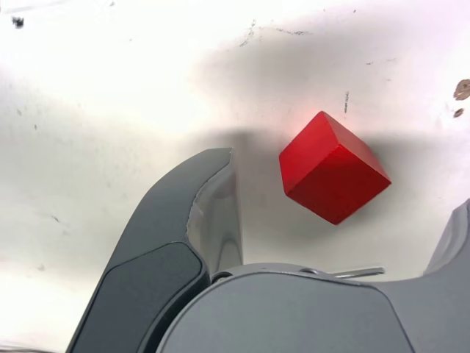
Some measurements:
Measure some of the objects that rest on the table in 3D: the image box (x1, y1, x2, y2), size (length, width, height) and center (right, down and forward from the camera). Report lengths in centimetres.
- red cube: [279, 112, 391, 224]; [3.8, 3.4, 4.9]; [5.0, -0.9, 15.7] cm

